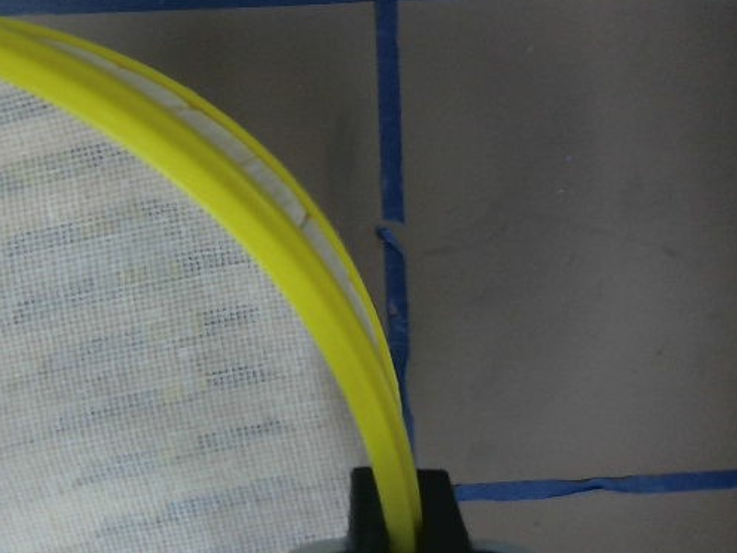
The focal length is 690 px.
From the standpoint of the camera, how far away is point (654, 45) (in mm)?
313

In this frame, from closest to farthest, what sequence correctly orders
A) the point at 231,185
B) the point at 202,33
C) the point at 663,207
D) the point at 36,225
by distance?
the point at 231,185, the point at 36,225, the point at 202,33, the point at 663,207

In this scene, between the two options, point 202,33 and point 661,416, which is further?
point 661,416

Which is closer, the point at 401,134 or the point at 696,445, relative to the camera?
the point at 401,134

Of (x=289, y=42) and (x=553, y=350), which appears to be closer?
(x=289, y=42)

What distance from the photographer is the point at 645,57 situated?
31.4 centimetres

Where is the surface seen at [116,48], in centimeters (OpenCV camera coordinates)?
(-11.2, -10.1, 30.1)

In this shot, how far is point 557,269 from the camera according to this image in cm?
32.7

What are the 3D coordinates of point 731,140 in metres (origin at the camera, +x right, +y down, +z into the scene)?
(0.167, -0.063, 0.322)

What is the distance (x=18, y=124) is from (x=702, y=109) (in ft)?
0.948

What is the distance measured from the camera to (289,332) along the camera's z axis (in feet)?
0.518

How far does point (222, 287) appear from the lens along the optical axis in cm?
15.8

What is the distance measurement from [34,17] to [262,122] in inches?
4.32

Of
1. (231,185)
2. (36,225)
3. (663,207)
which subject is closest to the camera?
(231,185)

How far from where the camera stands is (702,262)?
330mm

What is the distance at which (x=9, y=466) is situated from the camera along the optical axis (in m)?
0.169

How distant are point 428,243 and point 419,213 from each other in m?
0.014

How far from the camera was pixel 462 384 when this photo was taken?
13.08 inches

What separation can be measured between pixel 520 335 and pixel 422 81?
0.416 feet

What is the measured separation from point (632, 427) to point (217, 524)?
235 mm

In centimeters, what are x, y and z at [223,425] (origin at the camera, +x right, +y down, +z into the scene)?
(-3.5, 3.6, 16.6)

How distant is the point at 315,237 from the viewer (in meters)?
0.129

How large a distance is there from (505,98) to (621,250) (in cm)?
8.9
